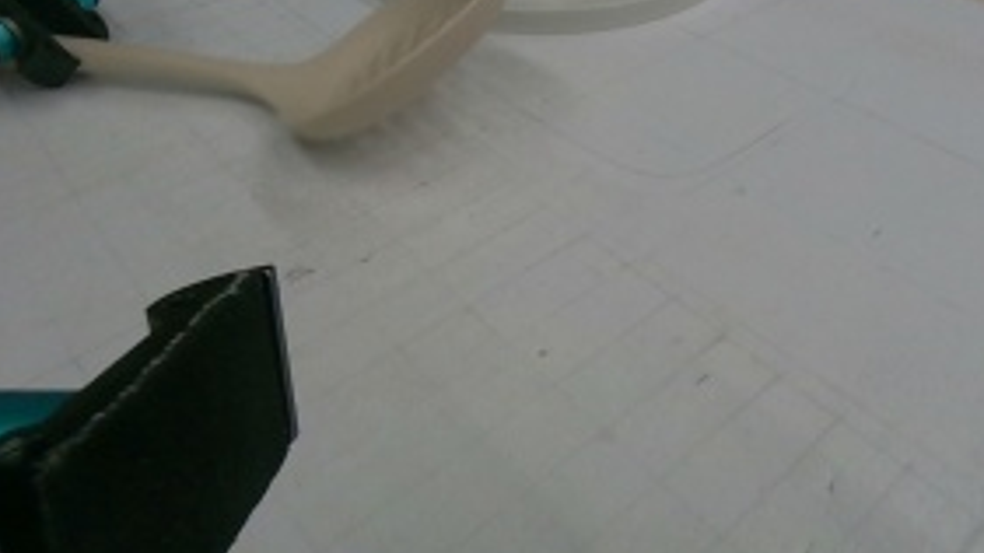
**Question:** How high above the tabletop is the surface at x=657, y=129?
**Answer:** 0.0 cm.

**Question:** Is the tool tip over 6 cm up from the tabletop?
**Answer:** Yes.

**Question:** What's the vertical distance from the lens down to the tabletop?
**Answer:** 16.8 cm.

